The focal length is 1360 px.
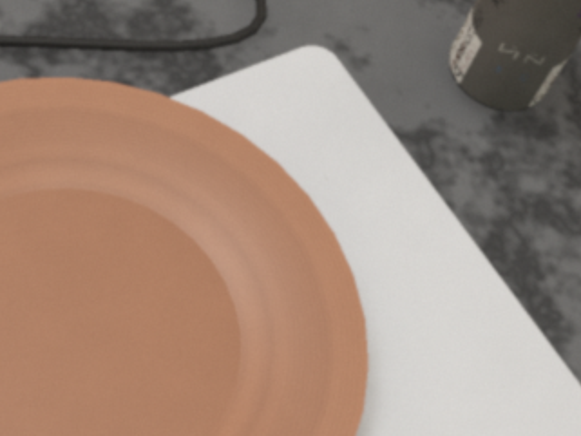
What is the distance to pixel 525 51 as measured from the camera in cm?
64.9

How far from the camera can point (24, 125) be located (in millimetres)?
607

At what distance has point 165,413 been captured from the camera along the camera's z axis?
22.03 inches

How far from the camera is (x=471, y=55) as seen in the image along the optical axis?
26.46 inches

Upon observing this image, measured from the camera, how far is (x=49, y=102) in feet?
2.02

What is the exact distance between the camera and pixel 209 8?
68.5 cm
